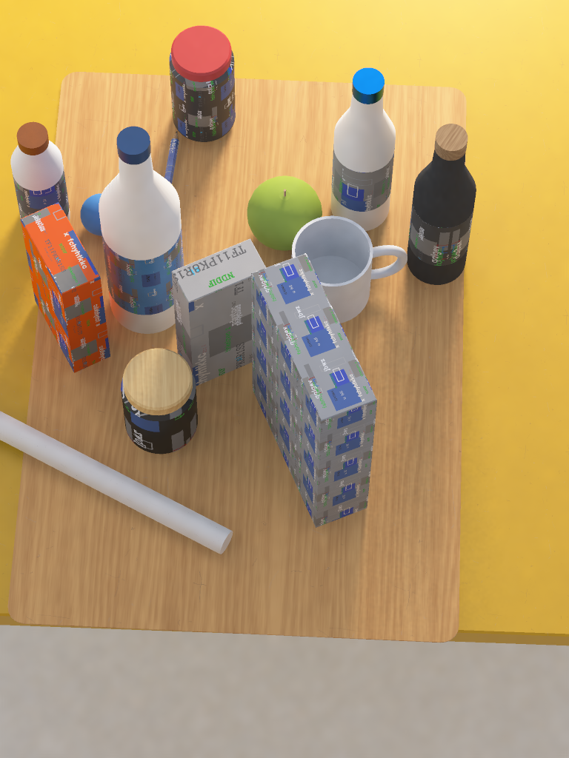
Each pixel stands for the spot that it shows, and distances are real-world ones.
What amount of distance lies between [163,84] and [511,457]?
552 millimetres

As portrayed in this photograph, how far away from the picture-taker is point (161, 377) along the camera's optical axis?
2.283 m

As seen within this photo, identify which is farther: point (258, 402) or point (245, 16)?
point (245, 16)

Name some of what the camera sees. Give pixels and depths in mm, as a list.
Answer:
- jar (202, 84): 2417 mm
- box (215, 311): 2271 mm

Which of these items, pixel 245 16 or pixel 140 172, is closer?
pixel 140 172

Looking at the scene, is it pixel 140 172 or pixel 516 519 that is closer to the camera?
pixel 140 172

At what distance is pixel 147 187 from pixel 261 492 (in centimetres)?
32.8

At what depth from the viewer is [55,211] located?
2.288m

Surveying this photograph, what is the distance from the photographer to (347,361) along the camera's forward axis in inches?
84.09

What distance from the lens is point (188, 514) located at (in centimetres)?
230.2

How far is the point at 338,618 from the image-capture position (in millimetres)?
2283

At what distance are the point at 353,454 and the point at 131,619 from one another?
27.1 cm

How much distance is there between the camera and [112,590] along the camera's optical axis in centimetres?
229.4

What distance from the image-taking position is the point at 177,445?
2344 mm

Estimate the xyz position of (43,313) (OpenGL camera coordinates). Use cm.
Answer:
(-24.0, 6.5, -241.5)

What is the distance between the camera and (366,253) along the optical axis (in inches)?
94.47

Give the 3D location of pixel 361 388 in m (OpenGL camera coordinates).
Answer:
(0.068, -0.009, -2.124)

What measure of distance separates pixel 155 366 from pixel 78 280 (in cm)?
11.2
